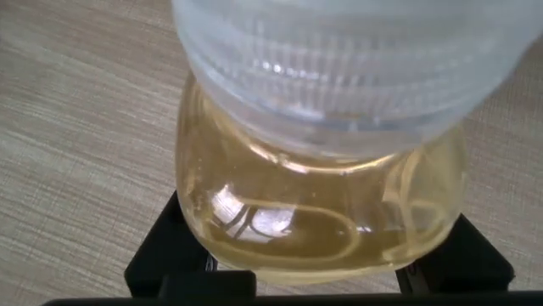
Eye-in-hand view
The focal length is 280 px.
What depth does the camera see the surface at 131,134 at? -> 213mm
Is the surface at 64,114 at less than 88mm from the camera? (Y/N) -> N
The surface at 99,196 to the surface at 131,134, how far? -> 51mm
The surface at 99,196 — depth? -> 201mm
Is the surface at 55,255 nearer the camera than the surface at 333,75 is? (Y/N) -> Y
